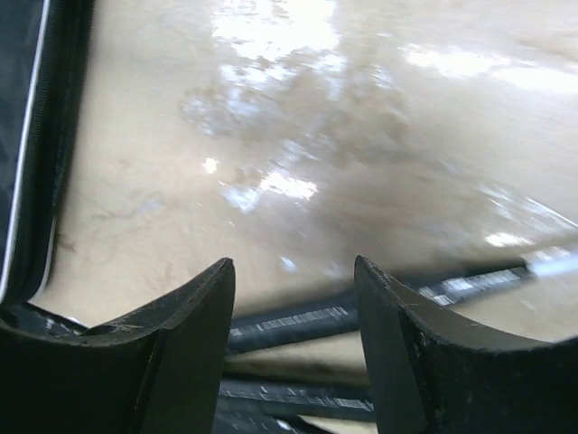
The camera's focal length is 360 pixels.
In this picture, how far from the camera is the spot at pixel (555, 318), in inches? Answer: 6.6 inches
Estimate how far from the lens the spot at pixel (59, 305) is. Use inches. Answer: 11.4 inches
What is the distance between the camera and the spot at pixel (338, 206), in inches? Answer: 7.4 inches
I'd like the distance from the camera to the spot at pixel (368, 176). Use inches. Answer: 7.0 inches
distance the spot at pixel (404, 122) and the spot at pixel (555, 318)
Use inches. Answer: 4.6 inches
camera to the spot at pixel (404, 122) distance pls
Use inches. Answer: 6.6 inches
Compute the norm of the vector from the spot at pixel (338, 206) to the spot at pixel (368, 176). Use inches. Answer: 0.9 inches
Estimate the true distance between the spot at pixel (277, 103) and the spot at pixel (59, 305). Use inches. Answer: 9.8 inches
